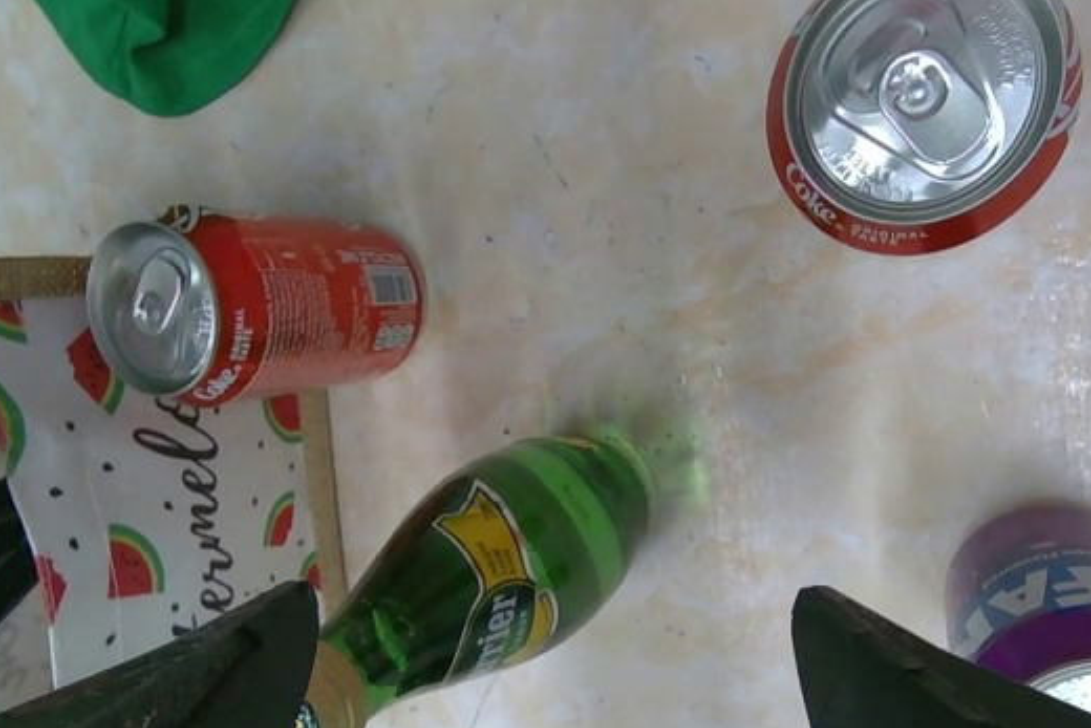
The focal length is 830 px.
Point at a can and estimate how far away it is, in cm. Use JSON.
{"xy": [924, 95], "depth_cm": 16.7}
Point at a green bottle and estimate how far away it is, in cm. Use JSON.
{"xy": [519, 546], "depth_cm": 23.5}
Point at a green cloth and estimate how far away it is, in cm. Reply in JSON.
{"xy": [168, 36], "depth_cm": 34.7}
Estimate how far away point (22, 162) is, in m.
0.41
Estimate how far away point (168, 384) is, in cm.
25.9
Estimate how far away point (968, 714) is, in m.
0.09
